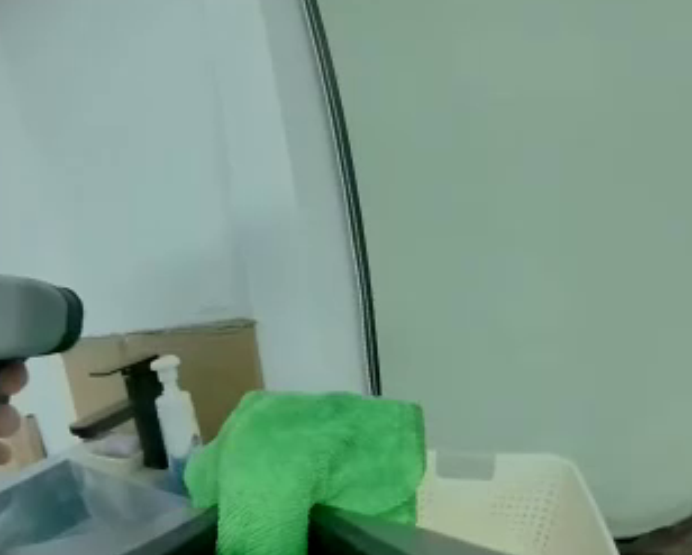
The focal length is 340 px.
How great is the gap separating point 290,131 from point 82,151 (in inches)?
20.84

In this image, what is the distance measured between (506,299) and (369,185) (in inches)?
12.04

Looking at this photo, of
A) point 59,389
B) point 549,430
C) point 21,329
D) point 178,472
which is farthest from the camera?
point 59,389

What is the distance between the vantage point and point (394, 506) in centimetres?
10.2

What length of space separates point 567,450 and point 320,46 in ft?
2.864

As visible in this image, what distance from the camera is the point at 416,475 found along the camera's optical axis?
109 mm

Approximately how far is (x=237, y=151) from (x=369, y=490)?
467mm

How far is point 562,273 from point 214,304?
571 mm

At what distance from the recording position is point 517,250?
559 millimetres

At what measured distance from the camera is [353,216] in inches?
24.43

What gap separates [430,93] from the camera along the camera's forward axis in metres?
0.584

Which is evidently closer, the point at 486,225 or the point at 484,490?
the point at 484,490

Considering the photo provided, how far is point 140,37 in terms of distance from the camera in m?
0.547

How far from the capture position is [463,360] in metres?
0.585

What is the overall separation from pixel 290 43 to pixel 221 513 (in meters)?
0.634

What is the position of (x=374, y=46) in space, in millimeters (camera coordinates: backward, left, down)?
(-604, -66, -436)

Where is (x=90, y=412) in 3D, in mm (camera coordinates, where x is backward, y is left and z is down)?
(-605, 591, 305)

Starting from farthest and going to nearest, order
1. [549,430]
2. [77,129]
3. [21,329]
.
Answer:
[77,129], [549,430], [21,329]

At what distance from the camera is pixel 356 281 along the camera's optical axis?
24.47 inches

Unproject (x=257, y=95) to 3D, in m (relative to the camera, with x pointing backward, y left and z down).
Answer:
(-0.446, 0.114, -0.258)

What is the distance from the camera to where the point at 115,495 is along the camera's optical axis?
1.232ft

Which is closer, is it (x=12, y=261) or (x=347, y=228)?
(x=347, y=228)

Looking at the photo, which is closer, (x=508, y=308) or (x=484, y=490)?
(x=484, y=490)
